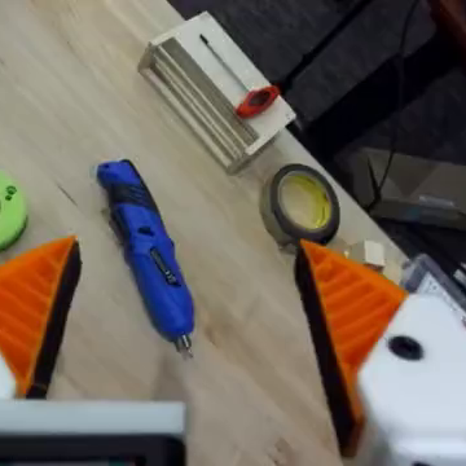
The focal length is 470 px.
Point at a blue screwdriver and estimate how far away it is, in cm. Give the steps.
Pixel: (137, 225)
Endpoints: (111, 162), (191, 348)
Size in pixels = sqrt((191 - 111)^2 + (348 - 162)^2) = 202 px
Real size ≈ 21.5 cm
Depth = focal length * real size / size in pixels = 470 * 21.5 / 202 = 50.0 cm
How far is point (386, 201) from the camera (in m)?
1.788
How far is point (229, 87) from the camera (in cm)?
58.8
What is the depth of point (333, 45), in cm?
217.7
